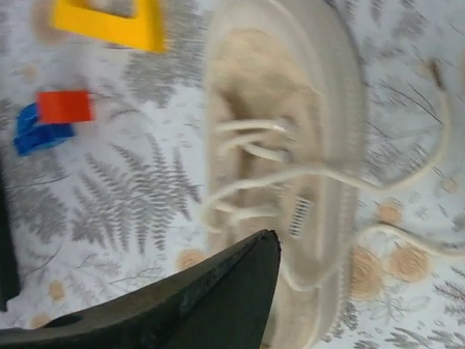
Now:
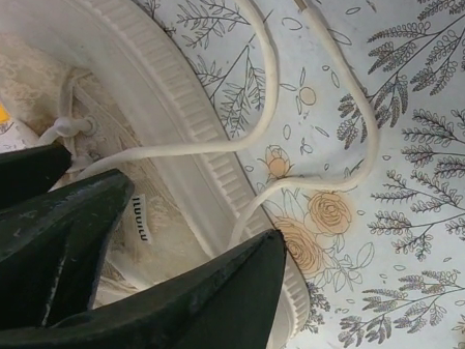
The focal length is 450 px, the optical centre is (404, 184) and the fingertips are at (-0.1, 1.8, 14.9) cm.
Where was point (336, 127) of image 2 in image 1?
[456, 214]
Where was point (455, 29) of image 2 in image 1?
out of view
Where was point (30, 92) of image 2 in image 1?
[237, 72]
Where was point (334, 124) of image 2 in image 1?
[456, 212]
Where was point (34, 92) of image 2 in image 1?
[240, 73]
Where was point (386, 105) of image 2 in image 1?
out of view
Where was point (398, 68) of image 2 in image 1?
out of view
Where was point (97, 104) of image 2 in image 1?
[308, 121]
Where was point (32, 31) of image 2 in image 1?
[298, 50]
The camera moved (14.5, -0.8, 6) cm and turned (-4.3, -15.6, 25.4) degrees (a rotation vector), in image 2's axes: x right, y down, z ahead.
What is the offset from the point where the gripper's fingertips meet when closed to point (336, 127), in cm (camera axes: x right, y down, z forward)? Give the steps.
Same point in image 1: (456, 214)
Lens distortion: small
With the camera's turn undone = (456, 214) rotated by (4.3, 15.6, -25.4) degrees = (584, 127)
Disparity in x = 584 - 336 = 248 px
Pixels from centre = 584 - 404 = 180 px
Depth = (focal length · move right - pixels from centre · move ahead) / disparity = (450 · 14.5 - 180 · 6) / 248 = (6525 - 1080) / 248 = 5445 / 248 = 22.0 cm
Right of the camera = (x - centre x) · depth / focal length = (336 - 404) · 22.0 / 450 = -3.3 cm
Down from the camera = (y - centre y) · depth / focal length = (127 - 184) · 22.0 / 450 = -2.8 cm
Offset = (right, down, depth) - fingertips = (-3.3, -2.8, 22.0) - (-0.1, 1.8, 14.9) = (-3.2, -4.6, 7.1) cm
If I closed now, would that point be between the fingertips? no
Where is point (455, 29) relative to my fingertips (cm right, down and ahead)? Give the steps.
Same point in image 1: out of view, so can't triangulate
Depth by eye ≈ 17.7 cm
Right of the camera = (x - centre x) · depth / focal length = (455 - 404) · 17.7 / 450 = 2.0 cm
Down from the camera = (y - centre y) · depth / focal length = (29 - 184) · 17.7 / 450 = -6.1 cm
Offset = (right, down, depth) - fingertips = (2.0, -6.1, 17.7) - (-0.1, 1.8, 14.9) = (2.1, -7.9, 2.8) cm
If I closed now, would that point be between the fingertips? no
